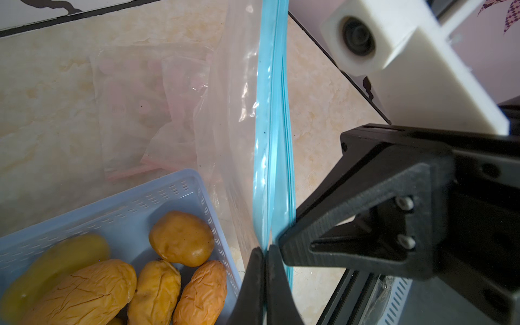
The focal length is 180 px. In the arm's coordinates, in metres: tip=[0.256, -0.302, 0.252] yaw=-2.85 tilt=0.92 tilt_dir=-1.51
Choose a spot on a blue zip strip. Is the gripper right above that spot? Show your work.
Blue zip strip: pixel (271, 141)
Spot straight below the gripper: (227, 248)
Error right in the image ≈ -0.007 m, ignoring height (the point only appears right of the landing spot because of the viewpoint)
Error up in the image ≈ 0.045 m
Image right, in the arm's axes = (cos(yaw), sin(yaw)) = (cos(-2.85), sin(-2.85)) = (-0.958, -0.287)
Image up, in the arm's axes = (-sin(yaw), cos(yaw)) = (0.287, -0.958)
Move = error right × image right + error up × image up = -0.007 × (-0.958, -0.287) + 0.045 × (0.287, -0.958) = (0.020, -0.041) m
New position = tip + move = (0.256, -0.302) + (0.020, -0.041) = (0.276, -0.343) m
Distance to move = √(0.020² + (-0.041)²) = 0.046 m
Lined up (within 0.02 m)? 0.046 ≥ 0.02, so no
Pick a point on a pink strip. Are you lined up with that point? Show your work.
Pink strip: pixel (135, 171)
Spot straight below the gripper: (227, 248)
Error right in the image ≈ -0.150 m
Error up in the image ≈ 0.109 m
Image right, in the arm's axes = (cos(yaw), sin(yaw)) = (cos(-2.85), sin(-2.85)) = (-0.958, -0.287)
Image up, in the arm's axes = (-sin(yaw), cos(yaw)) = (0.287, -0.958)
Move = error right × image right + error up × image up = -0.150 × (-0.958, -0.287) + 0.109 × (0.287, -0.958) = (0.175, -0.061) m
New position = tip + move = (0.256, -0.302) + (0.175, -0.061) = (0.431, -0.363) m
Distance to move = √(0.175² + (-0.061)²) = 0.185 m
Lined up (within 0.02 m)? 0.185 ≥ 0.02, so no
